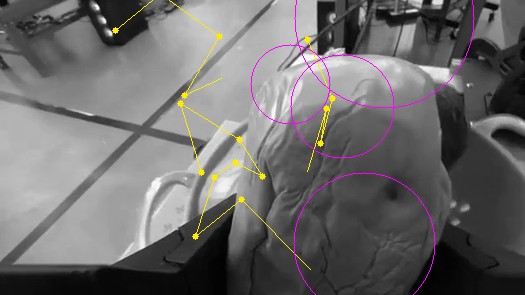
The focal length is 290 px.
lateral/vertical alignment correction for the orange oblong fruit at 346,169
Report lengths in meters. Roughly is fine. 0.00 right / 0.03 up
